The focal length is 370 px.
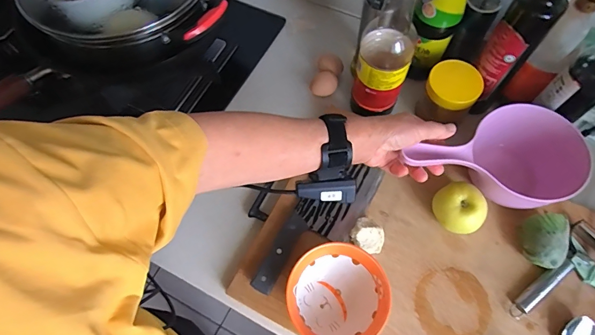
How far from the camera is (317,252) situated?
469mm

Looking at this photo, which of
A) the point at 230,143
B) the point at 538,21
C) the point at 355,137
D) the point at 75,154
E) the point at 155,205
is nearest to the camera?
the point at 75,154

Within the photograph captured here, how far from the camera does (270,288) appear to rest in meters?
0.49

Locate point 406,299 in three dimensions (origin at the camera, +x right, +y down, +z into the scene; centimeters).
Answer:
(14.6, 17.7, 49.1)

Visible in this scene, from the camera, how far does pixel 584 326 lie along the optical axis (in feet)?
1.45

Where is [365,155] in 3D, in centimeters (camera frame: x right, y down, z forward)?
(7.8, -1.3, 41.7)

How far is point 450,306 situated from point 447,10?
1.365 feet

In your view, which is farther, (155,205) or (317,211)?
(317,211)

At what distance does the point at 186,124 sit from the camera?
12.06 inches

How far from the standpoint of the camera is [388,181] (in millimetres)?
557

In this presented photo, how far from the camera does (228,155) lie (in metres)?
0.33

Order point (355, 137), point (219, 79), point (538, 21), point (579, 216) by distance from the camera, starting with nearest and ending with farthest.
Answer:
point (355, 137) < point (538, 21) < point (579, 216) < point (219, 79)

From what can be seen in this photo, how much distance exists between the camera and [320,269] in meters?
0.49

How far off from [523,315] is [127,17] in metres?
0.68

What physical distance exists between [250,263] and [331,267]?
0.12 metres

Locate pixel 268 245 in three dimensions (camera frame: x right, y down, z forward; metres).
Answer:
(-0.042, 0.111, 0.522)

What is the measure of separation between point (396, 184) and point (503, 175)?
0.18 m

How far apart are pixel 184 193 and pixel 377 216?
0.33 metres

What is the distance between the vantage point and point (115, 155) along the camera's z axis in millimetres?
237

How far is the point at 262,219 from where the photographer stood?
1.827 feet

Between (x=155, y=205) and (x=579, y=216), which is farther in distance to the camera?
(x=579, y=216)

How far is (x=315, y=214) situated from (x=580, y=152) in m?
0.37

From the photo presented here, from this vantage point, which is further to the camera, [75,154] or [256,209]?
[256,209]
